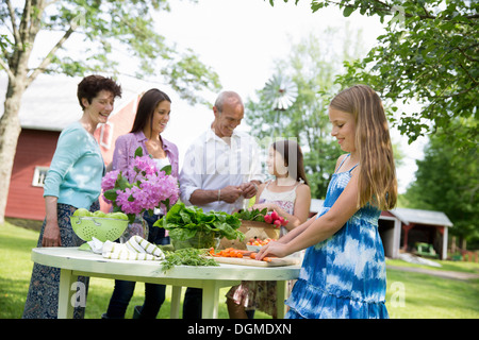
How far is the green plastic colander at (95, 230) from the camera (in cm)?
230.1
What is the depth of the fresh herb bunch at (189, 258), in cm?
187.1
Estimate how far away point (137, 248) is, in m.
1.991
